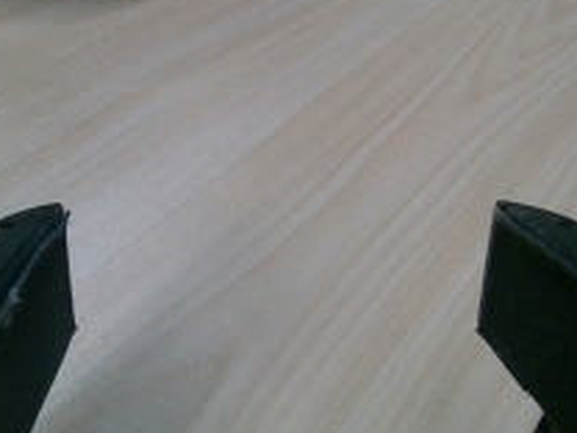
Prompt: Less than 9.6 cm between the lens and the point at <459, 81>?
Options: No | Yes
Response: No

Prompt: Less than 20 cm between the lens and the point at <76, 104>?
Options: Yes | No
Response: Yes

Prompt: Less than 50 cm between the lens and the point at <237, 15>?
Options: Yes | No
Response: Yes

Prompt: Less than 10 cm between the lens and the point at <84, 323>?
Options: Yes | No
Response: No

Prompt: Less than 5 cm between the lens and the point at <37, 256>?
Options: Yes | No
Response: No

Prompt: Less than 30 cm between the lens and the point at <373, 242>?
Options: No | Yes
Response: Yes

